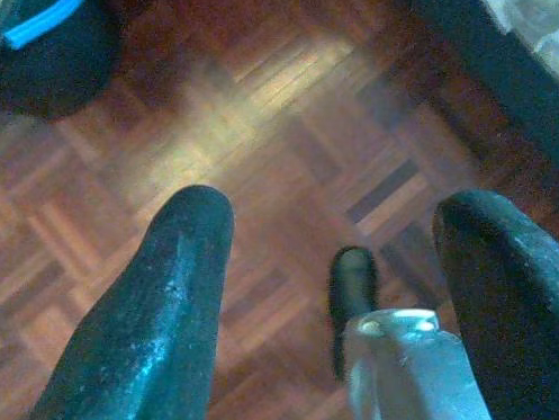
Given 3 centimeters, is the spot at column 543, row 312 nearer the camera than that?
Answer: no
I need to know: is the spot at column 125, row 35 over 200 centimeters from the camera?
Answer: no
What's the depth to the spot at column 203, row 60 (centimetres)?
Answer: approximately 68.5 centimeters
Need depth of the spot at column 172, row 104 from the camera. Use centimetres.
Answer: approximately 69.0 centimeters
